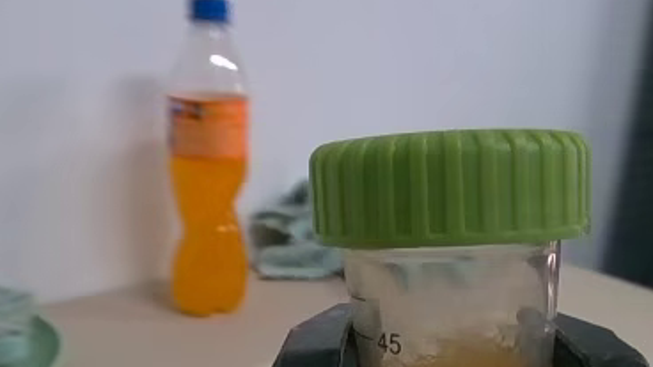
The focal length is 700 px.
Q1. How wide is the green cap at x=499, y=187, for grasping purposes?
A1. To grasp the green cap at x=499, y=187, the gripper must open about 1.2cm.

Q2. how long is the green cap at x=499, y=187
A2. In real life, the green cap at x=499, y=187 is about 3.3cm long.

